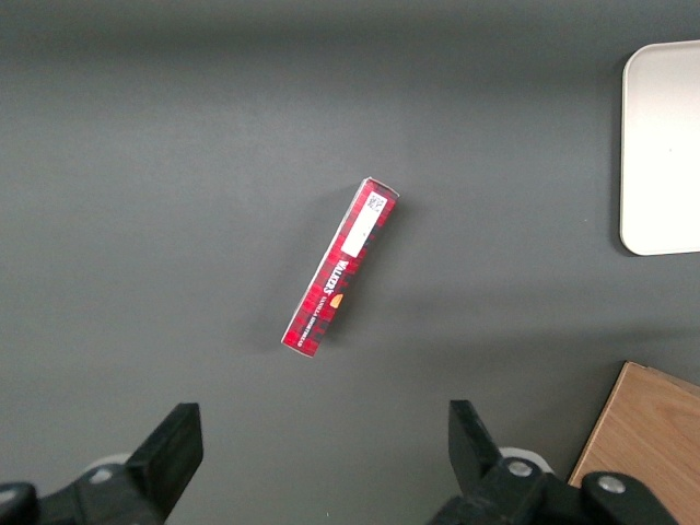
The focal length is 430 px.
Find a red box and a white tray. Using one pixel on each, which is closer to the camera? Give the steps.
Red box: at (340, 269), depth ≈ 48.3 cm
White tray: at (662, 153), depth ≈ 54.1 cm
Comparison: 48.3 < 54.1
Answer: red box
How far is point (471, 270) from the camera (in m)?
0.561
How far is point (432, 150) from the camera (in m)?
0.538
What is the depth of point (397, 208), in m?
0.549
